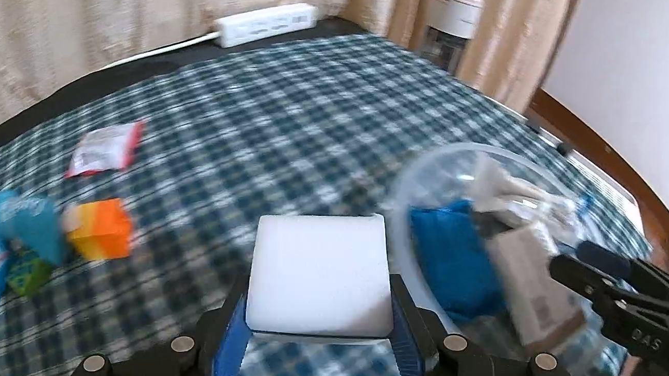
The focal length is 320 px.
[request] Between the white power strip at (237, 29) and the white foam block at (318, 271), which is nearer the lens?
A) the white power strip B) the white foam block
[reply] B)
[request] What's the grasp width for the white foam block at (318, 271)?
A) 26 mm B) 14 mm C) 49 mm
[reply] C)
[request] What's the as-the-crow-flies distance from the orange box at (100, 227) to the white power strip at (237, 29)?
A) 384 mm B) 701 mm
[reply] A)
